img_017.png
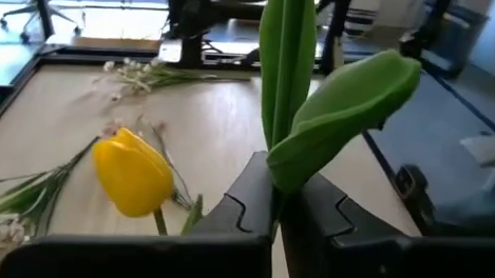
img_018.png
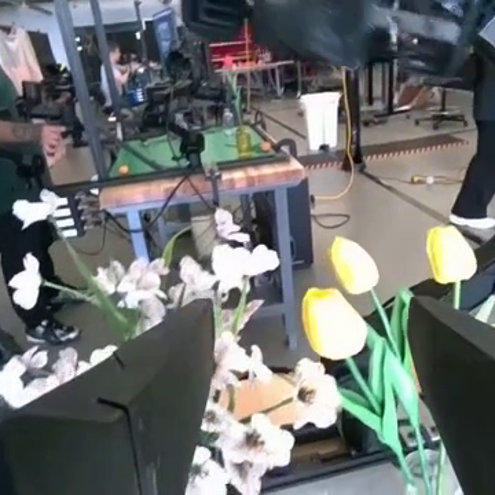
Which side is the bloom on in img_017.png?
left
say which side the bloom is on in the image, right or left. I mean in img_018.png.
right
